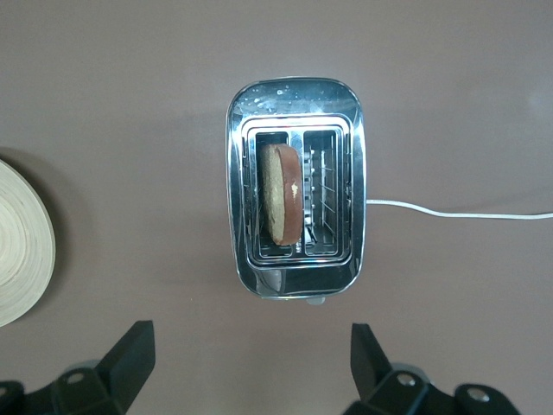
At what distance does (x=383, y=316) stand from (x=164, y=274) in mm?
390

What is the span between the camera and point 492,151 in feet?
1.81

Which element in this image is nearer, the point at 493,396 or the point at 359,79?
the point at 493,396

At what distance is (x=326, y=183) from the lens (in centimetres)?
42.3

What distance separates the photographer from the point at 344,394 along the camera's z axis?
0.61 meters

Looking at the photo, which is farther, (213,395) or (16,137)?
(213,395)

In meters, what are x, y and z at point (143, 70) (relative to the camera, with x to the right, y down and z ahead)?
(-0.211, -0.216, 0.519)

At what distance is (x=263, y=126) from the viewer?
1.185ft

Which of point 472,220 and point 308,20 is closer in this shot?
point 308,20

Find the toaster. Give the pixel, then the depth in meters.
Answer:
(294, 96), 0.357 meters

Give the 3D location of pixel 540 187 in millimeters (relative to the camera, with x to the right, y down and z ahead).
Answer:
(446, -37, 564)

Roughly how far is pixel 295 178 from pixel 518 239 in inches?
19.08

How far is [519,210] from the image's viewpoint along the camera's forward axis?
0.57 metres

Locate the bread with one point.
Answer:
(281, 193)

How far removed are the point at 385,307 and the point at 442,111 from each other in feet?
1.13

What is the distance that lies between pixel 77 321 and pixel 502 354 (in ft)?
2.52

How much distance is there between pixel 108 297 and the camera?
0.57m

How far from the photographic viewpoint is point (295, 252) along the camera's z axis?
0.39m

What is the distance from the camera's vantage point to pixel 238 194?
0.37m
